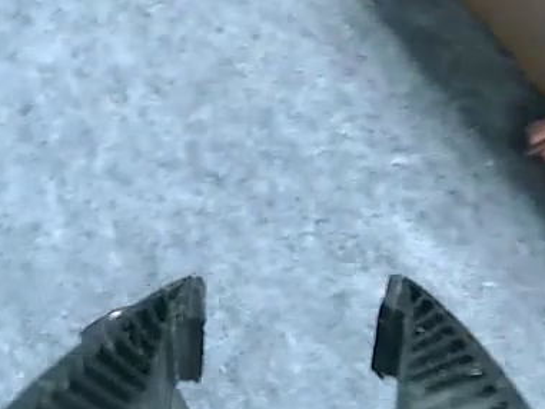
Q: Does the spot at (x=508, y=266) lie beyond 12 cm of the camera?
A: Yes
Q: what's the real distance the spot at (x=508, y=266) to the spot at (x=529, y=315)
A: 1.5 cm
Q: Judging from the image, how far is the spot at (x=6, y=50) from the spot at (x=341, y=133)?
A: 11.7 cm
Q: Quick one: depth of the spot at (x=365, y=203)?
A: 20.0 cm
Q: Is the spot at (x=341, y=133) nearer than 10 cm to the camera or not?
A: No
Q: Check whether the distance from the camera to the spot at (x=253, y=76) exceeds 10 cm.
A: Yes
Q: What is the depth value of the spot at (x=529, y=315)?
A: 19.1 cm
Q: If you measured straight from the spot at (x=365, y=203) to the spot at (x=253, y=76) with a ruler, what would you get?
A: 5.6 cm
